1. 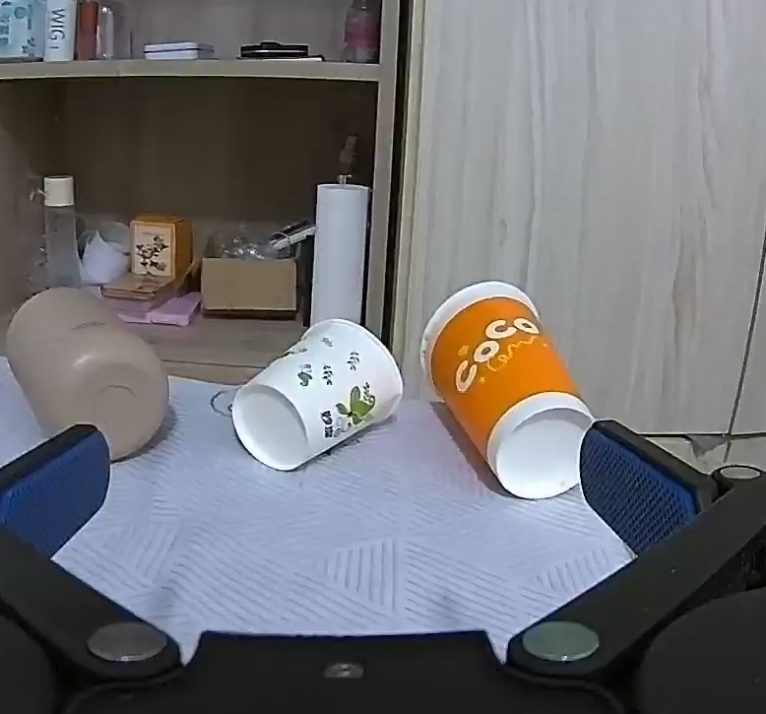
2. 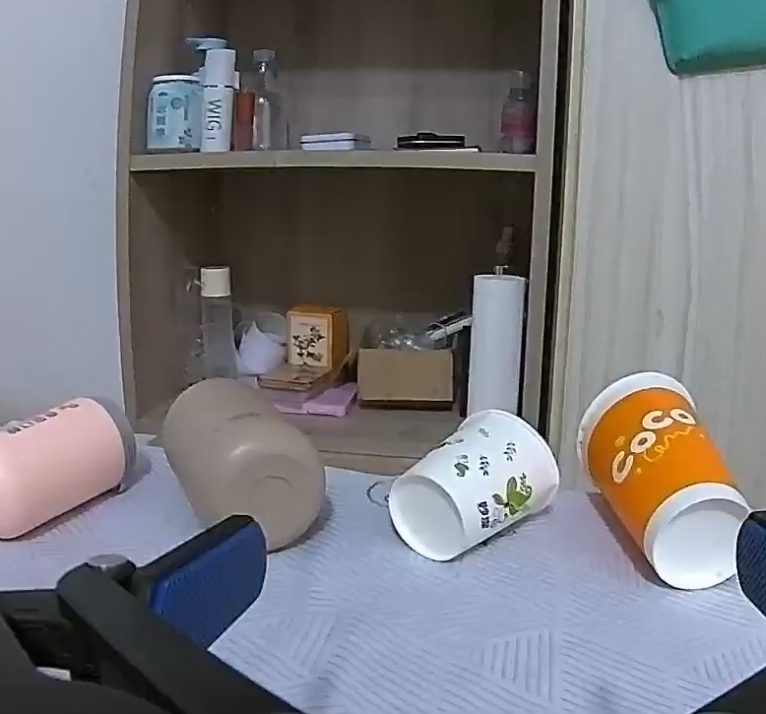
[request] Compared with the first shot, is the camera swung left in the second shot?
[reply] yes
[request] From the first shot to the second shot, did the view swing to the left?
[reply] yes
